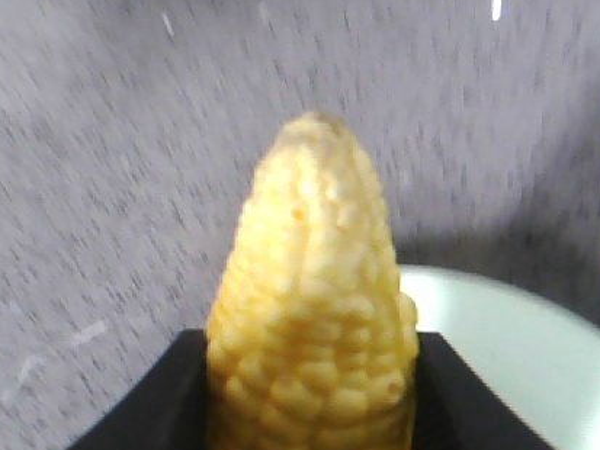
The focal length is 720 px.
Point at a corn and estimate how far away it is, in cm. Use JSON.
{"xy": [311, 325], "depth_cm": 9.4}
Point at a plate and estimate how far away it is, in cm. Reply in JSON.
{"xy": [580, 388], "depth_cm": 20.7}
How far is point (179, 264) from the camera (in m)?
0.265
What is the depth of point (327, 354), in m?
0.095
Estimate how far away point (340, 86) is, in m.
0.253
